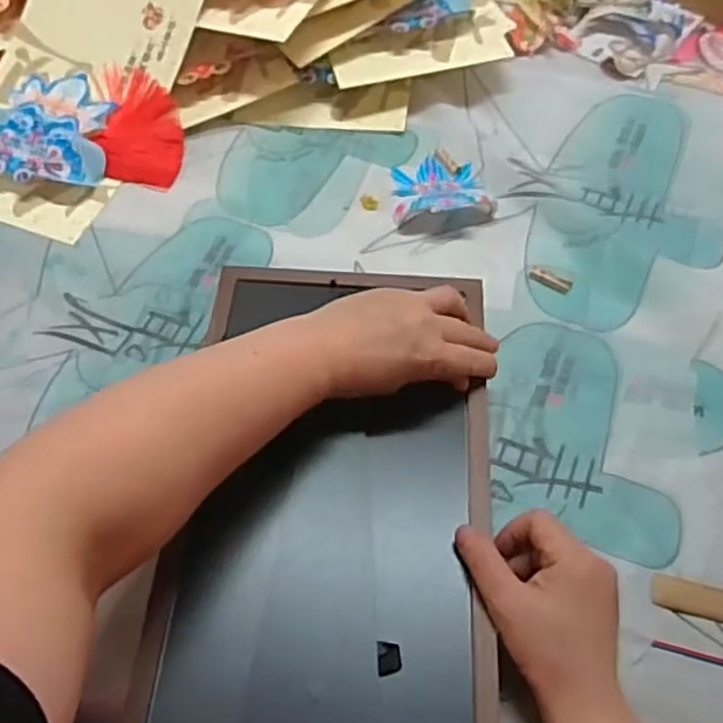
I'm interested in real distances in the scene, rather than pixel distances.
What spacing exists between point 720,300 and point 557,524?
0.296 metres

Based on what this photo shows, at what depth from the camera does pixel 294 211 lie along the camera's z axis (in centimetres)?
66.3

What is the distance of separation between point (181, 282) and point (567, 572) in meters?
0.378

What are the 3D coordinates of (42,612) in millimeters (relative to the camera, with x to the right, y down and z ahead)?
(-126, 99, 281)

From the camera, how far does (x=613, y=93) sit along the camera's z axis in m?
0.751

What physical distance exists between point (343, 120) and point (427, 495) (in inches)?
16.79

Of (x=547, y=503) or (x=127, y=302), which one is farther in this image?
(x=127, y=302)

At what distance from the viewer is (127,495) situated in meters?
0.339

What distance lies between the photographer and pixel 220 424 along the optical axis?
15.18 inches

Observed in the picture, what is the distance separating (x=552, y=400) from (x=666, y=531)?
118 mm

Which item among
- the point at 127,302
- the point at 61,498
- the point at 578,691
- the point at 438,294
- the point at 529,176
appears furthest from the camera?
the point at 529,176

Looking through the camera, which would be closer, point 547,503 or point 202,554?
point 202,554

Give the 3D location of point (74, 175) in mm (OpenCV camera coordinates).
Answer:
(-266, -172, 666)

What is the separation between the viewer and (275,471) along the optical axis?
0.467 metres

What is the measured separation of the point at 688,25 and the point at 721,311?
0.430 metres

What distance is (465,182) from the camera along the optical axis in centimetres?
68.6

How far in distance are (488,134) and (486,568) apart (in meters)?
0.462

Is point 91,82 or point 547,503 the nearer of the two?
point 547,503

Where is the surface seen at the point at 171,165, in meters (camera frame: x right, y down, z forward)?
(-0.180, -0.185, 0.686)

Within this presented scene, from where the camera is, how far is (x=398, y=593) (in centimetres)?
43.1

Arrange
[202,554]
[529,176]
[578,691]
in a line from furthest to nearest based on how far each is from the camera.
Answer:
[529,176], [202,554], [578,691]

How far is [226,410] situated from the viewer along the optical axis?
0.388 metres

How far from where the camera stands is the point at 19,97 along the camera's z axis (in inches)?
27.24
